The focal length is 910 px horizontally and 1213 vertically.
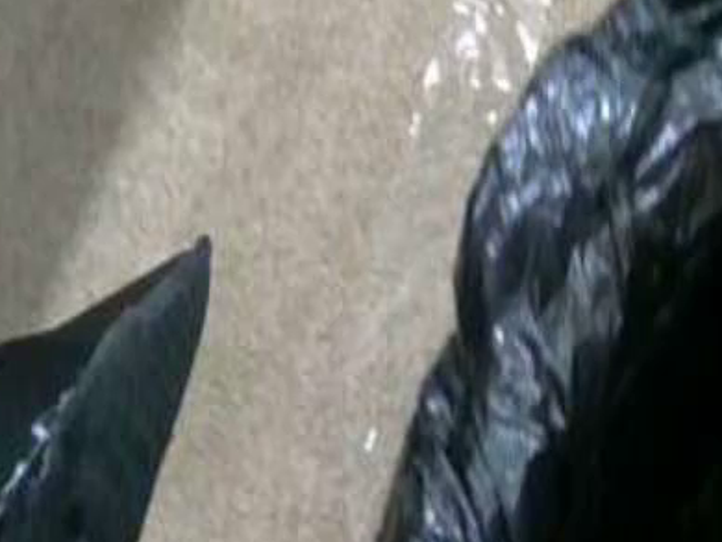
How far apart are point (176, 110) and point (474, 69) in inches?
5.97

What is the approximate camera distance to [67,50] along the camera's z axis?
0.488m

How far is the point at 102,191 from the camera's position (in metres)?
0.462

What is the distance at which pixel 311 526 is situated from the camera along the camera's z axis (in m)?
0.400

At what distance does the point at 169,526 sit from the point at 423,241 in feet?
0.494

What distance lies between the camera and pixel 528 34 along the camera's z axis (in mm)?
469

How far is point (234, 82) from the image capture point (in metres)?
0.474

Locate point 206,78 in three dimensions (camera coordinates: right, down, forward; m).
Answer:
(-0.077, -0.073, 0.476)

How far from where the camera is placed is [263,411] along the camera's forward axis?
0.418 meters

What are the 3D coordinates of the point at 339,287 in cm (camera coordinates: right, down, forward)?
(-0.9, 0.6, 43.4)

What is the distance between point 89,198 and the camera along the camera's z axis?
461 mm

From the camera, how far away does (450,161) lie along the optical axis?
450 mm

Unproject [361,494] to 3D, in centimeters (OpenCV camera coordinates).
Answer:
(0.1, 7.5, 40.3)

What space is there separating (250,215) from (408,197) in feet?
0.251

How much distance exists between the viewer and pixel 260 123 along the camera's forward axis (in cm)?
46.5
